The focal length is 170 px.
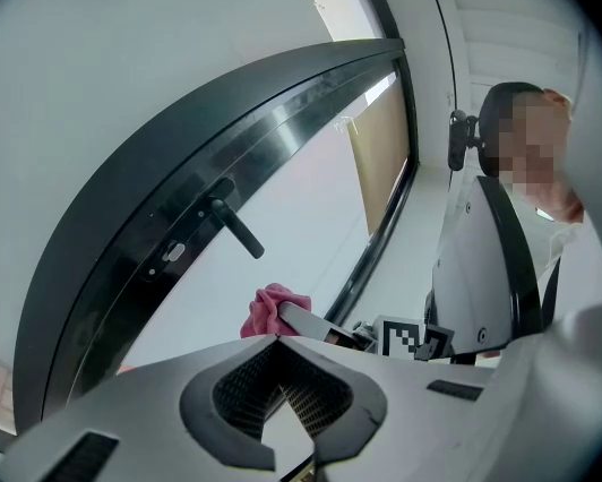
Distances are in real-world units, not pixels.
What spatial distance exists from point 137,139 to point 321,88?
36.3 centimetres

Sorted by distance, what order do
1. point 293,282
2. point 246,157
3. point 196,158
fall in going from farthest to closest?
point 293,282
point 246,157
point 196,158

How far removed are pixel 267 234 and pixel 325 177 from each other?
269 mm

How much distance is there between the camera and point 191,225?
220 mm

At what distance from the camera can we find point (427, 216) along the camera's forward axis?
1.189 meters

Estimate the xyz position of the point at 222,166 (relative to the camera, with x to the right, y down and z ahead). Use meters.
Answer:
(-0.110, -0.107, 0.217)

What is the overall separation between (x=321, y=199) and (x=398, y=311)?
0.913 m

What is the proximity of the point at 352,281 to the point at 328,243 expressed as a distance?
0.463 meters

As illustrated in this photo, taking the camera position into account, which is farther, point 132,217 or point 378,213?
point 378,213

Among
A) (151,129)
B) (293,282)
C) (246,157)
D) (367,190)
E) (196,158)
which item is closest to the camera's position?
(151,129)

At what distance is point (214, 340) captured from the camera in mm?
385

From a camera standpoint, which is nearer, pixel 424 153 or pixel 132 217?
pixel 132 217

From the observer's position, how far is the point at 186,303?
0.297 meters

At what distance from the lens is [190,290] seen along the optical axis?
29.7 cm

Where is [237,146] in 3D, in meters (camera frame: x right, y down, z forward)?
(-0.092, -0.141, 0.223)

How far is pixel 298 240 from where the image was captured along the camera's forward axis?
20.64 inches

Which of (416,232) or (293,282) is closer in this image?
(293,282)

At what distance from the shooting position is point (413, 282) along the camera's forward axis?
102.9 centimetres

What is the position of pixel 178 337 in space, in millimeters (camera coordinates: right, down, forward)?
(-273, 223, 298)

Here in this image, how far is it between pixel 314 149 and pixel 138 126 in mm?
403

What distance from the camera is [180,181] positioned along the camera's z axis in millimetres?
178

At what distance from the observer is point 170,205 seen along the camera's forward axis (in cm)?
17.8

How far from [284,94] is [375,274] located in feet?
3.729
